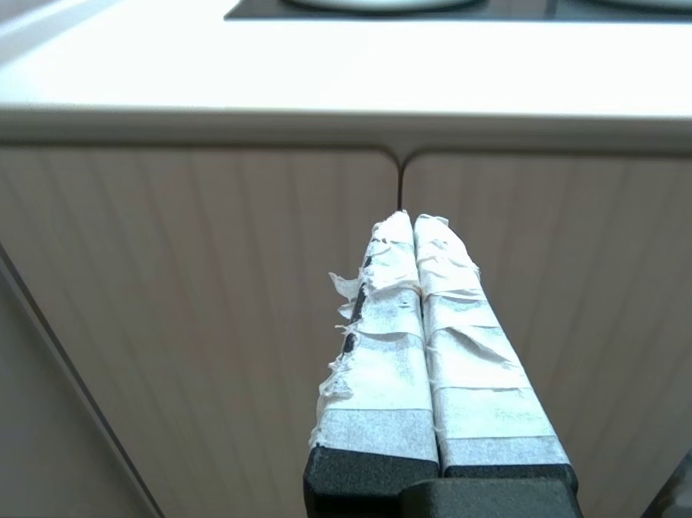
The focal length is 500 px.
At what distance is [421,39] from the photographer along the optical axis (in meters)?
0.55

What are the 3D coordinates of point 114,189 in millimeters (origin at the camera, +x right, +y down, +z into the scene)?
(-209, -63, 465)

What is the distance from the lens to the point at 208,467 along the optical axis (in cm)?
77.7

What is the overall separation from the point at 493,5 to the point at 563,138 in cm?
36.1

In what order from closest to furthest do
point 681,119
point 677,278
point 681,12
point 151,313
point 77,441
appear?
point 681,119
point 677,278
point 151,313
point 681,12
point 77,441

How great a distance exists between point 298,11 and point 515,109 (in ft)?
1.28

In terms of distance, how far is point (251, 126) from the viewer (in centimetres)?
42.3

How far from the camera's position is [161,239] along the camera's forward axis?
49.8 centimetres

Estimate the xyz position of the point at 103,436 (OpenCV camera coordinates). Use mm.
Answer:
(-371, 273, 784)

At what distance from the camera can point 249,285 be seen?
20.83 inches

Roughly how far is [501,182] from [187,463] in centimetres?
63.2

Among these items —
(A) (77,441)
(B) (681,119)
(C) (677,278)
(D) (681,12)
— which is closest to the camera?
(B) (681,119)

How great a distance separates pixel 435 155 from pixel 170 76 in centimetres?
26.3

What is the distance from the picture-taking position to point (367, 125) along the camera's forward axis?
1.361 feet

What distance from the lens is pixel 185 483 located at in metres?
0.81

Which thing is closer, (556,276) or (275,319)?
(556,276)

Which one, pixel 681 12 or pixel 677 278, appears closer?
pixel 677 278

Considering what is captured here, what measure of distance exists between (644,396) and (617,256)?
243 millimetres

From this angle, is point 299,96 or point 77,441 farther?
point 77,441

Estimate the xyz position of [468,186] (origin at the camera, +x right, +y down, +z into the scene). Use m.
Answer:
(0.108, -0.064, 0.438)

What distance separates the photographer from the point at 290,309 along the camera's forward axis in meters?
0.55

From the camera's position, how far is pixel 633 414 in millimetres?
629

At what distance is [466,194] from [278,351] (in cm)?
29.1
